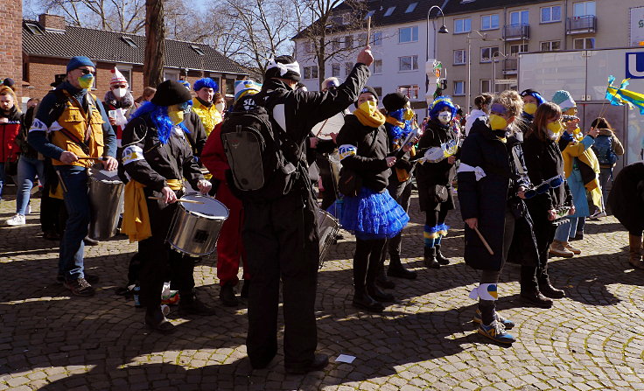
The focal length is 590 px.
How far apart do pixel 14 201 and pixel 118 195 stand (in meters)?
7.44

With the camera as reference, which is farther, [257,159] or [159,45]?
[159,45]

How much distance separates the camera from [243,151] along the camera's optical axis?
3725mm

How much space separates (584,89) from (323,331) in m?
11.8

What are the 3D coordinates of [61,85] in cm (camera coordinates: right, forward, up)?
(-252, 572, 107)

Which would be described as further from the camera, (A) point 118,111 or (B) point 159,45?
(B) point 159,45

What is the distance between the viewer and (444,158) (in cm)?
700

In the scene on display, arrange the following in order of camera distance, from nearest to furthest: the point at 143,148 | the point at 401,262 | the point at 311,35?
the point at 143,148, the point at 401,262, the point at 311,35

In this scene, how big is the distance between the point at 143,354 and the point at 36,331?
106 cm

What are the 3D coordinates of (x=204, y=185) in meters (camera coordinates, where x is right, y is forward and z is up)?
(-1.00, 5.04, 0.09)

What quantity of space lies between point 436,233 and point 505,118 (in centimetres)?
254

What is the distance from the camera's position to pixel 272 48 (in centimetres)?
3919

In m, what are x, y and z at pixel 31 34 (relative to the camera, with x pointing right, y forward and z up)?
(-21.82, 44.56, 12.11)

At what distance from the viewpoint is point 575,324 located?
5266mm

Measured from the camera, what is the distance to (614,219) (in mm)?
11008

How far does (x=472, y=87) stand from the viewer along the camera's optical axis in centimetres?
5472

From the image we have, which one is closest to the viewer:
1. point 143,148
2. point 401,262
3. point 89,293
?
point 143,148

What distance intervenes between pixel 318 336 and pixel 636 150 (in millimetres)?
11916

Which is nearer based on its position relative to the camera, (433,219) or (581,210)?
(433,219)

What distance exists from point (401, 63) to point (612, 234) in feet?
173

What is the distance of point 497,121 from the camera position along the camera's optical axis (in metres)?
4.82

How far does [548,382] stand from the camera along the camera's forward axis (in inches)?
160

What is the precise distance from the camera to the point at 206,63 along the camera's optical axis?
52906 millimetres
